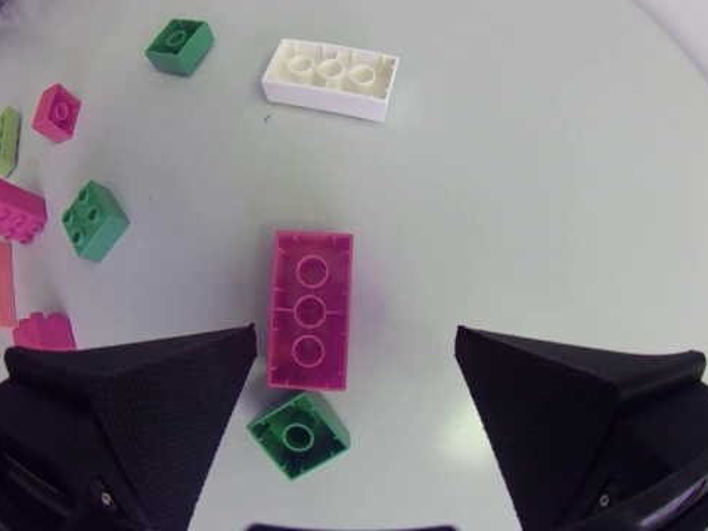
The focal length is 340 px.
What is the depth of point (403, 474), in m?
0.138
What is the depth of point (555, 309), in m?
0.154
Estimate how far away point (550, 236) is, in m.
0.161
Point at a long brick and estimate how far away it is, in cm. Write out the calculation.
Position in the image: (310, 307)
Endpoints: (306, 390), (312, 232)
Span in pixels = √((312 - 306)² + (390 - 232)²) = 158 px
Actual span ≈ 6.4 cm
Distance = focal length × actual span / span in pixels = 340 × 6.4 / 158 = 13.8 cm
